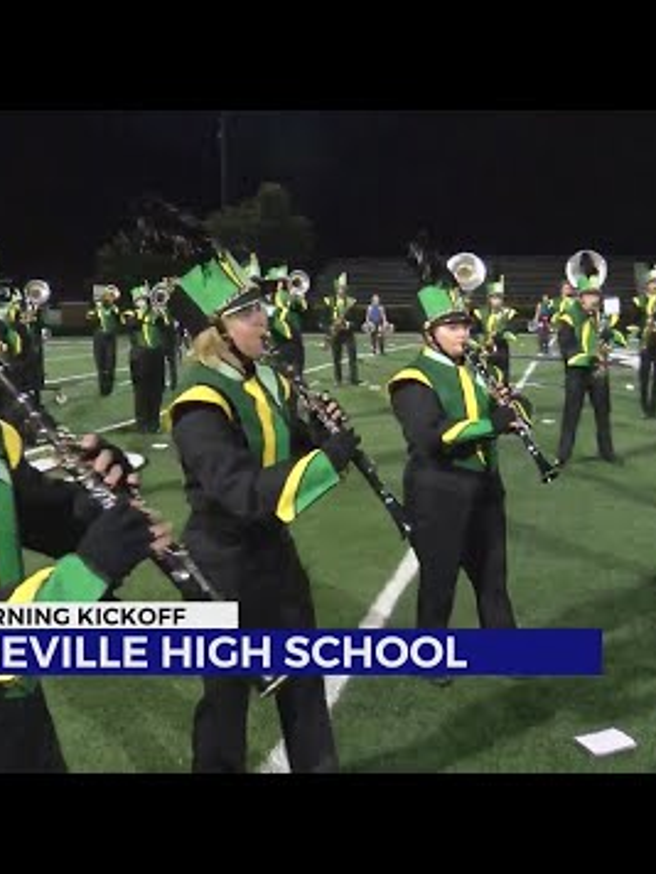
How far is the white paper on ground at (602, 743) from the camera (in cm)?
455.1
